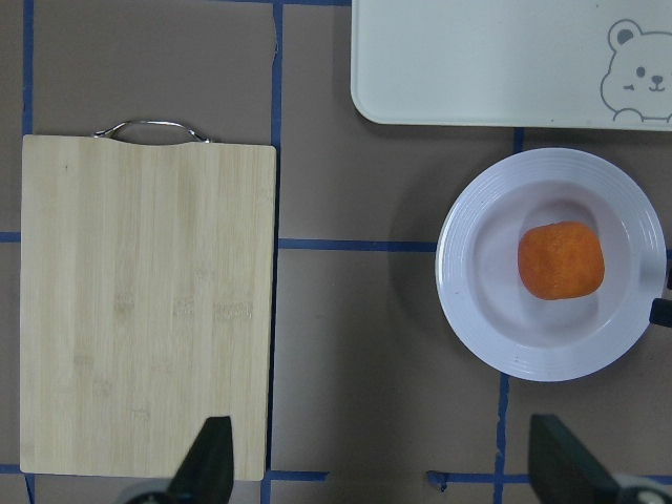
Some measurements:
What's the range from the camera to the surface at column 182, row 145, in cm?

45.9 cm

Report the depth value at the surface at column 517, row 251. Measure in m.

0.484 m

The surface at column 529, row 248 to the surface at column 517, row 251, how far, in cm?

3.5 cm

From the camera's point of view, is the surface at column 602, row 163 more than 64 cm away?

No

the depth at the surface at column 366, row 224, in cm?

48.4 cm

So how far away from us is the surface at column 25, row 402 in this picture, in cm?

46.8 cm

